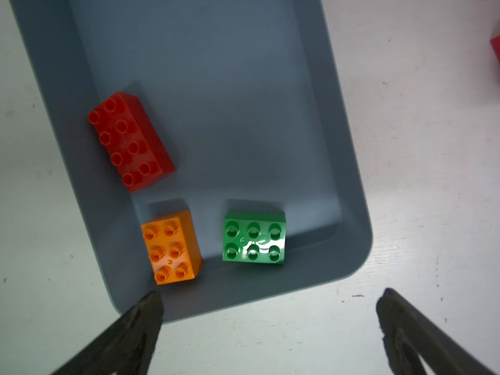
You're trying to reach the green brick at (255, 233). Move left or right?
left

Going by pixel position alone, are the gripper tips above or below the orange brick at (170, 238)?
The gripper tips appear below the orange brick at (170, 238) in the picture.

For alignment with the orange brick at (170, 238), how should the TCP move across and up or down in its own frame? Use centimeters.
You'd move 7.9cm left and 2.9cm down.

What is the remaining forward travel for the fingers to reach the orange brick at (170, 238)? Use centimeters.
6.9cm in the pointing direction.

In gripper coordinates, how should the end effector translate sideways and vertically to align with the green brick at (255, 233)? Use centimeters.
Move 1.3cm left and 2.3cm down.

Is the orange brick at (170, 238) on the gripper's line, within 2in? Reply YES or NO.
NO

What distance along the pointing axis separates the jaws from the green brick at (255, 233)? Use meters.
It's 0.068m.

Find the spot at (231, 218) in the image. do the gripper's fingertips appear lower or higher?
The gripper's fingertips are lower in the image.

